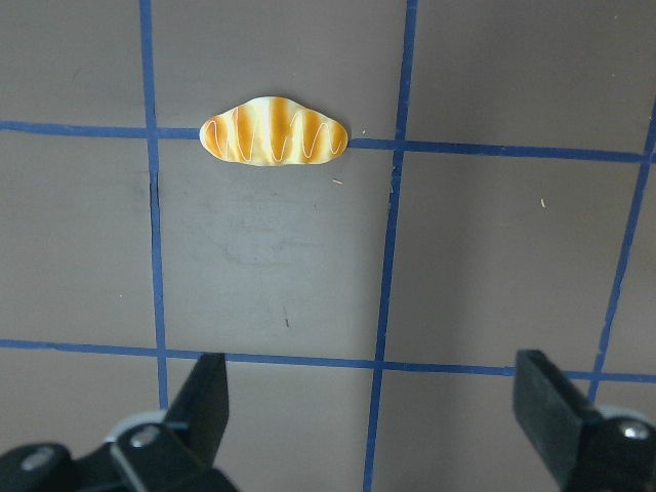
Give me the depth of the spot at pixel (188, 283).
About 19.7 inches.

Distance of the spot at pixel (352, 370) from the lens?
About 20.7 inches.

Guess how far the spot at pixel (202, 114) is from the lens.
About 17.8 inches.

